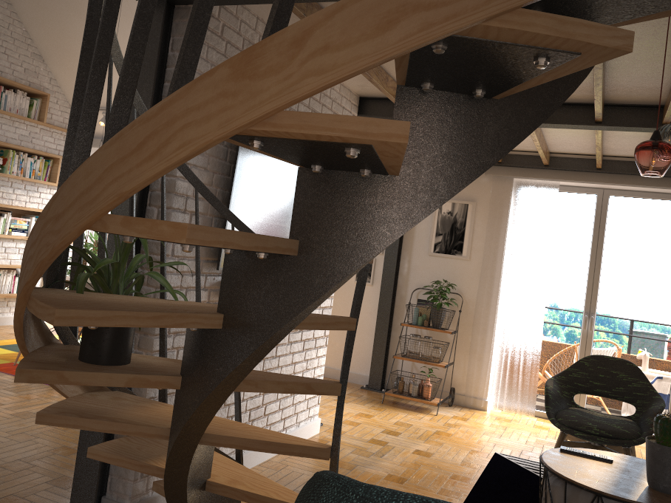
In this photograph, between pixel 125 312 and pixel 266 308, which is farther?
pixel 266 308

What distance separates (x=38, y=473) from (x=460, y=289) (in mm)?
4230

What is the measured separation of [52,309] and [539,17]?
1.21m

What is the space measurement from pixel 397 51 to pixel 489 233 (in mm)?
5423

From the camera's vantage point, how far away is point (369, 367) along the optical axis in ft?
22.3

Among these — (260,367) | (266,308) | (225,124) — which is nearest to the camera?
(225,124)

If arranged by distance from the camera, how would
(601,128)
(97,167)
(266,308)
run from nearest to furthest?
(97,167) < (266,308) < (601,128)

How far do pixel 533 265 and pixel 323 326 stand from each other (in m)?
4.52

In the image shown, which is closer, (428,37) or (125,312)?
(428,37)

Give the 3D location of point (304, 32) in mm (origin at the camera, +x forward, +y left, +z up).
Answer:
(1165, 55, 396)

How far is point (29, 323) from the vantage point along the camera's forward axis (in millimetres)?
1979

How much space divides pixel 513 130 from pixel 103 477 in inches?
93.3

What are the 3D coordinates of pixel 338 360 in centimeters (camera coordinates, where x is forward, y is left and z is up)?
(694, -3, -114)

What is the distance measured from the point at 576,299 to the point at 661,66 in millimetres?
3289

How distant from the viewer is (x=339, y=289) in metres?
6.97

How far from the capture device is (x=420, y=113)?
5.31ft

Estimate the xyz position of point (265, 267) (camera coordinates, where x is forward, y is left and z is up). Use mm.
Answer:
(1719, 183, -42)

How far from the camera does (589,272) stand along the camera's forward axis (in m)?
6.27

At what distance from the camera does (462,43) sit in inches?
49.6

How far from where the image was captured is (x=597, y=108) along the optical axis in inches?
154

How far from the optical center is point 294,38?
1170 mm

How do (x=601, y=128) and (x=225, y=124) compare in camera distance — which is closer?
(x=225, y=124)

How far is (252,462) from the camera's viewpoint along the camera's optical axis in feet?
12.8
